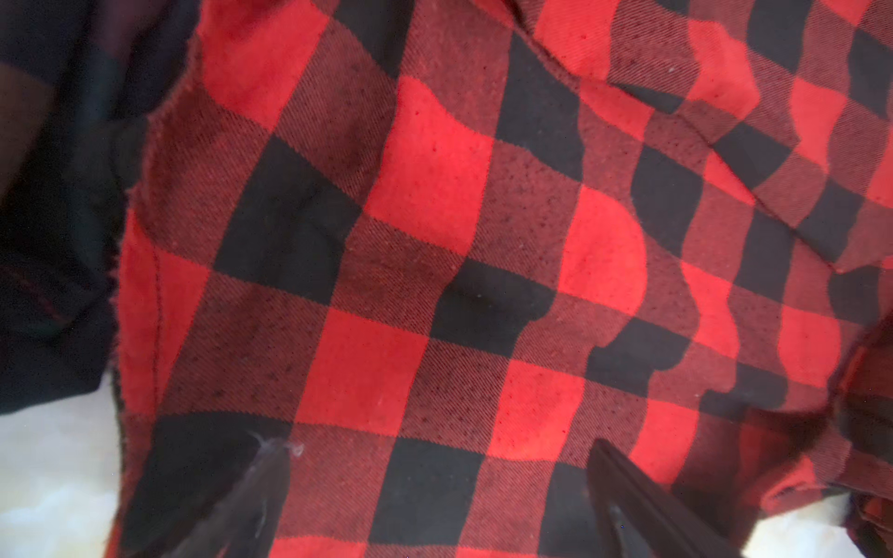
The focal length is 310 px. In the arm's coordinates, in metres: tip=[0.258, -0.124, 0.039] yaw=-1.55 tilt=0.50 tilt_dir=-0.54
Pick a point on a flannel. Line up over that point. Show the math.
Flannel: pixel (497, 233)
Going straight down, the gripper lands at: (414, 422)
Error right in the picture ≈ 0.027 m
Error up in the picture ≈ 0.064 m
Picture right, in the arm's axes = (cos(yaw), sin(yaw)) = (cos(-1.55), sin(-1.55)) = (0.021, -1.000)
Picture up, in the arm's axes = (-sin(yaw), cos(yaw)) = (1.000, 0.021)
Move = error right × picture right + error up × picture up = 0.027 × (0.021, -1.000) + 0.064 × (1.000, 0.021) = (0.065, -0.026) m
Goal = tip + move = (0.258, -0.124) + (0.065, -0.026) = (0.323, -0.150) m
Length of the move = √(0.065² + (-0.026)²) = 0.070 m
Lined up before moving (within 0.02 m)? 0.070 ≥ 0.02, so no
